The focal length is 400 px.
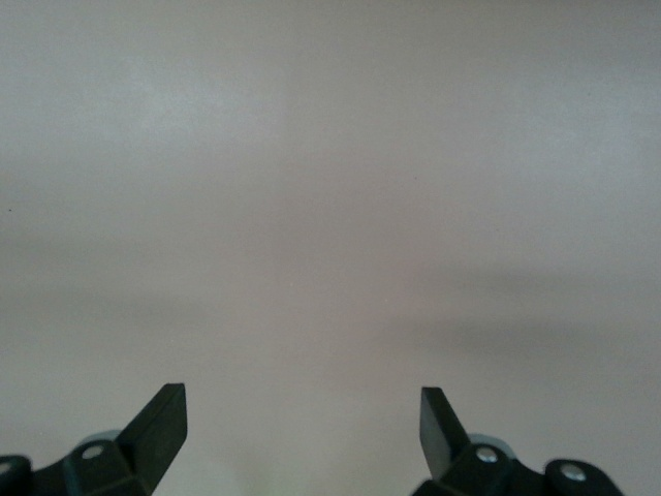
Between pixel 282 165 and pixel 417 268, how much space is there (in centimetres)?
22.6

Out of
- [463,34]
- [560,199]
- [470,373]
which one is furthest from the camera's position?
[470,373]

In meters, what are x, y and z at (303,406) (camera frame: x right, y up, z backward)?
(-0.044, -0.232, -0.590)

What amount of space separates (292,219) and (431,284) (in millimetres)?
208

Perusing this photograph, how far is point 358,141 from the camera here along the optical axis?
1.686ft

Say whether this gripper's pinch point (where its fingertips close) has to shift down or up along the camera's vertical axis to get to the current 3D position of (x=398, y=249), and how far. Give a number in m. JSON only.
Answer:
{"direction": "up", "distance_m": 0.060}

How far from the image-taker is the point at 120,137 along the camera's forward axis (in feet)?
1.729

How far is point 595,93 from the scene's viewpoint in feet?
1.607

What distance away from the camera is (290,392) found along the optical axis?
58.7cm

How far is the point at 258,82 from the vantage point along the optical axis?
1.658ft

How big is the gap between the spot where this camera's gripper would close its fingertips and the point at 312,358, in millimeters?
422

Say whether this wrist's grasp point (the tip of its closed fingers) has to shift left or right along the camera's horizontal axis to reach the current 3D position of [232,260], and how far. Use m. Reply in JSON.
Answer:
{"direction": "left", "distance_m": 0.128}

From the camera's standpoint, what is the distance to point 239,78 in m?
0.506

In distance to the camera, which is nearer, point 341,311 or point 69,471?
point 69,471

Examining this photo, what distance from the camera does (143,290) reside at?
0.567 m

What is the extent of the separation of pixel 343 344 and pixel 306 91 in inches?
13.57

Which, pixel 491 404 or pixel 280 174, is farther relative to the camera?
pixel 491 404

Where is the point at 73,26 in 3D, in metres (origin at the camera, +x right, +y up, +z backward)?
(-0.329, 0.284, -0.503)

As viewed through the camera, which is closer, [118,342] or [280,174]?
[280,174]

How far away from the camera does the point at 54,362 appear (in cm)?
59.5

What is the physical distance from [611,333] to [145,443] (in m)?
0.618

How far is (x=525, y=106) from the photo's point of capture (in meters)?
0.497

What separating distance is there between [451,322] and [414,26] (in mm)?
387

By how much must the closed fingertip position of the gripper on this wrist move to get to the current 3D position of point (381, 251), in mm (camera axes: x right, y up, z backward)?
(76, 57, -376)

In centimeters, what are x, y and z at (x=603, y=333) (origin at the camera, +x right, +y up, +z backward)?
(37.4, -11.6, -54.7)

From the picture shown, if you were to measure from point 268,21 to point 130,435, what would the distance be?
50.5 cm

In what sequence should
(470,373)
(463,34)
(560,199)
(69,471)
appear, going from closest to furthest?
(69,471) < (463,34) < (560,199) < (470,373)
